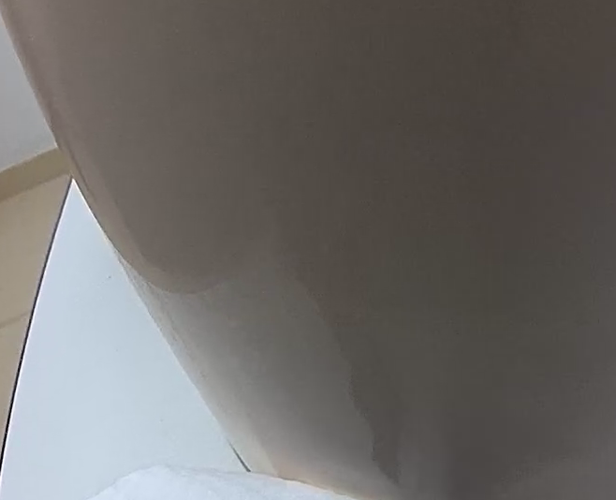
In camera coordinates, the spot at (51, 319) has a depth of 0.277 m.
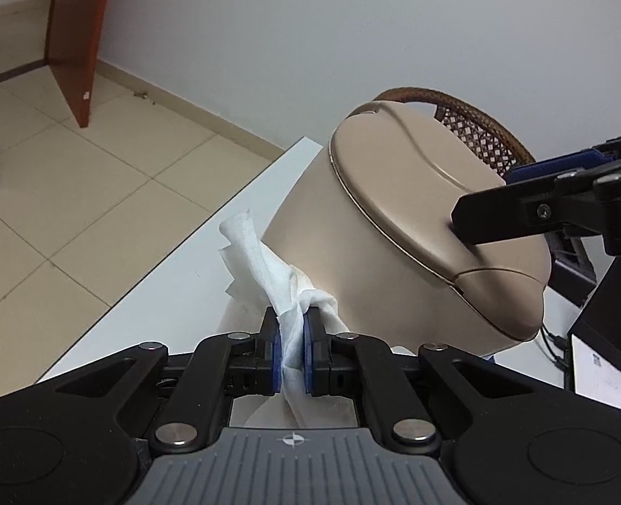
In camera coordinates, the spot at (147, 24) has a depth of 1.816 m.
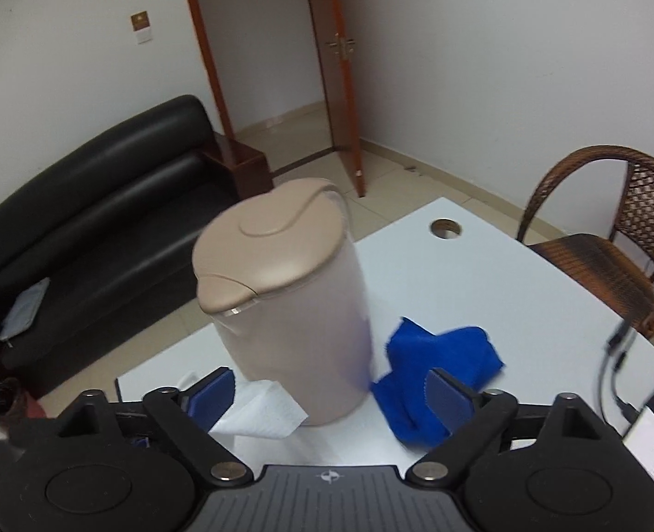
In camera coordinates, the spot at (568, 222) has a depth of 1.491 m.
